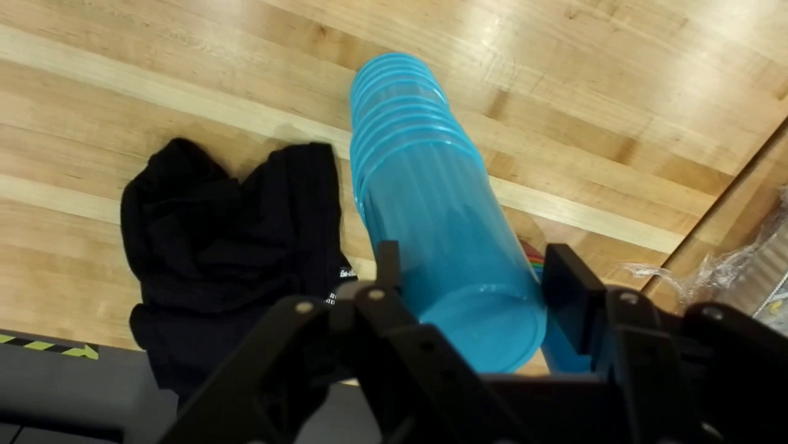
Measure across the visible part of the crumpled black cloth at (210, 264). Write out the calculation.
Physical span: about 16.7 cm
Edge pixels: (136, 278), (339, 242)
Apparent span = sqrt((339 - 136)^2 + (278 - 242)^2) = 206 px
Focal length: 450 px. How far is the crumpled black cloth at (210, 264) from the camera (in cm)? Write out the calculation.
Depth = focal length * physical span / apparent span = 450 * 16.7 / 206 = 36.5 cm
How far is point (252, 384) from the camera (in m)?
0.088
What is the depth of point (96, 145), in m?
0.385
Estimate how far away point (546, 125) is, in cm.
41.1
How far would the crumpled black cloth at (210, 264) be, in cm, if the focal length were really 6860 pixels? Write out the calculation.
Depth = focal length * physical span / apparent span = 6860 * 16.7 / 206 = 556.1 cm
